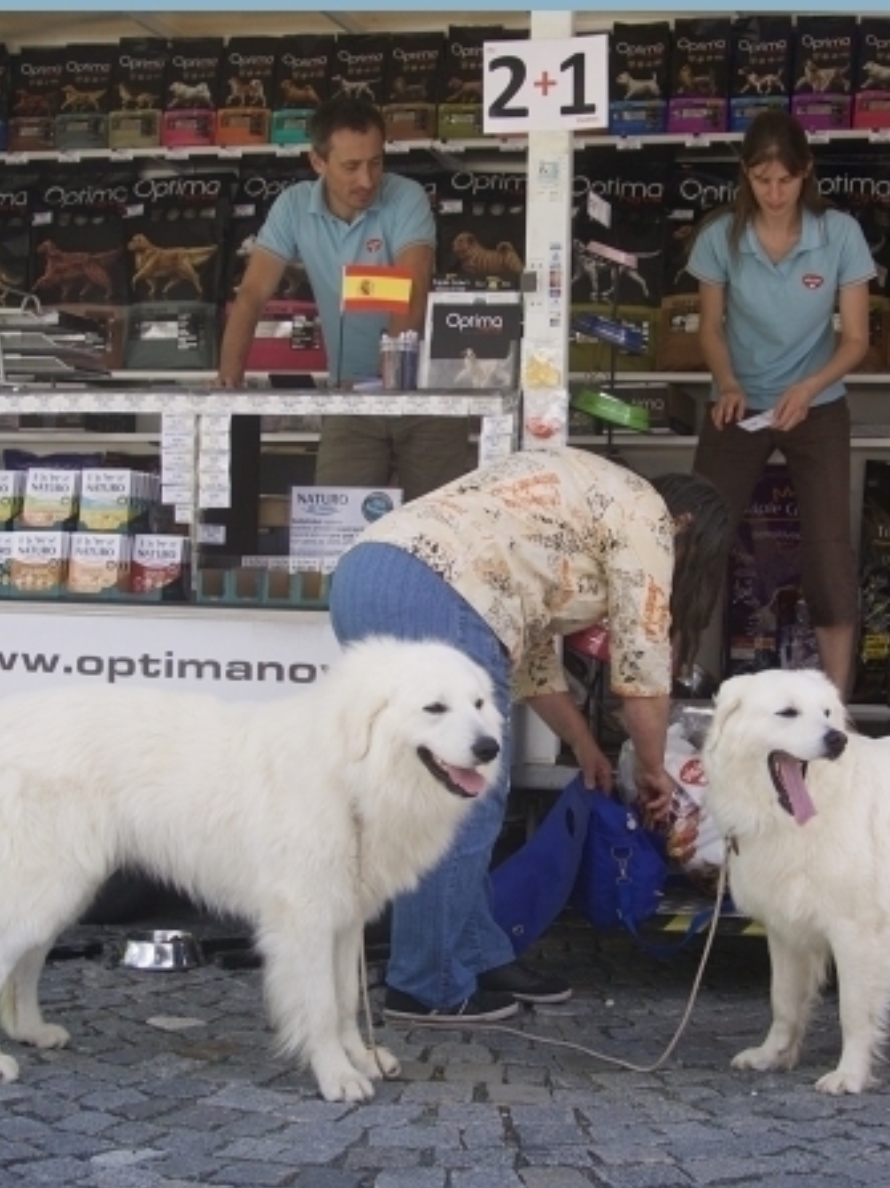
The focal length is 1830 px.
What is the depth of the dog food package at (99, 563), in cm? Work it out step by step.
Edges: (67, 563), (130, 563)
Physical span: about 20.0 cm
Span in pixels = 130 - 67 = 63 px
Depth = focal length * physical span / span in pixels = 1830 * 20.0 / 63 = 581.0 cm
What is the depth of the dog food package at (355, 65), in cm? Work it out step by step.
Edges: (374, 34), (374, 105)
Physical span: about 31.2 cm
Span in pixels = 105 - 34 = 71 px
Depth = focal length * physical span / span in pixels = 1830 * 31.2 / 71 = 804.2 cm
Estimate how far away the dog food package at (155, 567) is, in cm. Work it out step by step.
Edges: (160, 534), (160, 599)
Physical span: about 20.8 cm
Span in pixels = 599 - 534 = 65 px
Depth = focal length * physical span / span in pixels = 1830 * 20.8 / 65 = 585.6 cm
